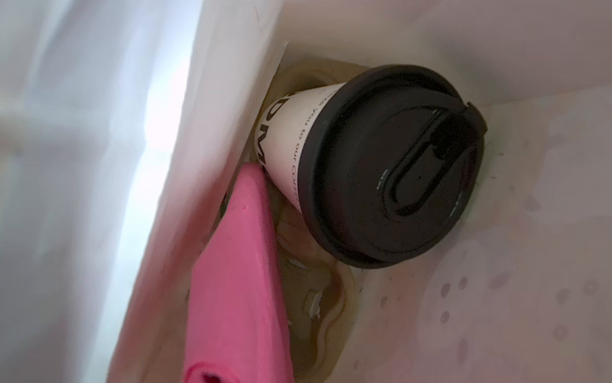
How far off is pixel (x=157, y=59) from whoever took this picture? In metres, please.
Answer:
Roughly 0.058 metres
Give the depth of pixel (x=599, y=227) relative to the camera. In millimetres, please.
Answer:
Roughly 117 millimetres
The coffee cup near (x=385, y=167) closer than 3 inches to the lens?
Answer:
No
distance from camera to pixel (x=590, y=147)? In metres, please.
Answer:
Roughly 0.131 metres
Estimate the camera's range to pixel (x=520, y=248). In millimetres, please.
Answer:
Roughly 145 millimetres
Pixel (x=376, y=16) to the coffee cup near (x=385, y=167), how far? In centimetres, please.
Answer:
Roughly 5.8 centimetres
